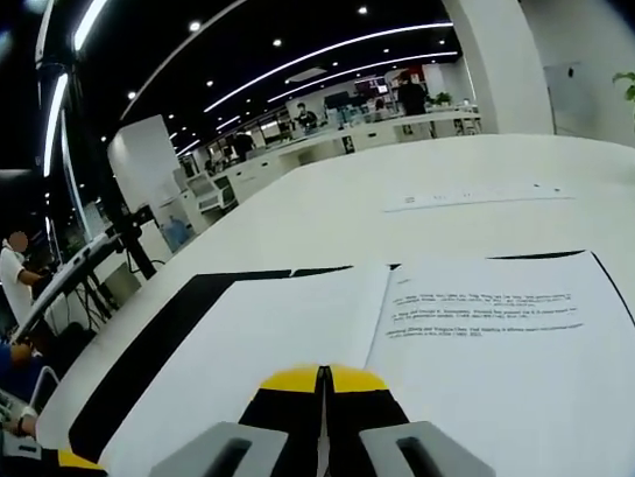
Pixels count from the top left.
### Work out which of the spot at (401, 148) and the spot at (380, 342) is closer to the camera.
spot at (380, 342)

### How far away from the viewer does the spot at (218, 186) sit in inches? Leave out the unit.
117.6

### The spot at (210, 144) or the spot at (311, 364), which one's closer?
spot at (311, 364)

